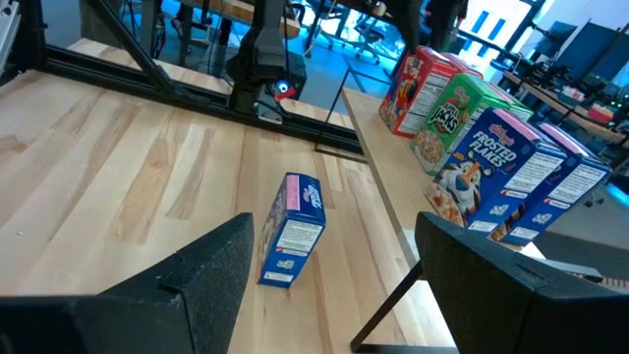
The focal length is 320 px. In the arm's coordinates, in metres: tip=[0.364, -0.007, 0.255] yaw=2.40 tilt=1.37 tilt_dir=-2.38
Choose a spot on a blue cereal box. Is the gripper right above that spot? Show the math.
Blue cereal box: pixel (293, 227)
Where the gripper would land: below the image
Offset right in the image ≈ 0.020 m
Offset up in the image ≈ 0.161 m
Image right, in the arm's axes = (cos(yaw), sin(yaw)) = (cos(2.40), sin(2.40)) = (-0.737, 0.675)
Image up, in the arm's axes = (-sin(yaw), cos(yaw)) = (-0.675, -0.737)
Move = offset right × image right + offset up × image up = 0.020 × (-0.737, 0.675) + 0.161 × (-0.675, -0.737) = (-0.123, -0.105) m
Target = tip + move = (0.364, -0.007) + (-0.123, -0.105) = (0.241, -0.112) m
Distance to move = √((-0.123)² + (-0.105)²) = 0.162 m
Lined up (within 0.02 m)? 0.162 ≥ 0.02, so no
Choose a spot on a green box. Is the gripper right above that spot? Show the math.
Green box: pixel (468, 96)
Where the gripper would land: below the image
Offset right in the image ≈ 0.187 m
Offset up in the image ≈ 0.296 m
Image right, in the arm's axes = (cos(yaw), sin(yaw)) = (cos(2.40), sin(2.40)) = (-0.737, 0.675)
Image up, in the arm's axes = (-sin(yaw), cos(yaw)) = (-0.675, -0.737)
Move = offset right × image right + offset up × image up = 0.187 × (-0.737, 0.675) + 0.296 × (-0.675, -0.737) = (-0.338, -0.092) m
Target = tip + move = (0.364, -0.007) + (-0.338, -0.092) = (0.026, -0.099) m
Distance to move = √((-0.338)² + (-0.092)²) = 0.350 m
Lined up (within 0.02 m)? 0.350 ≥ 0.02, so no
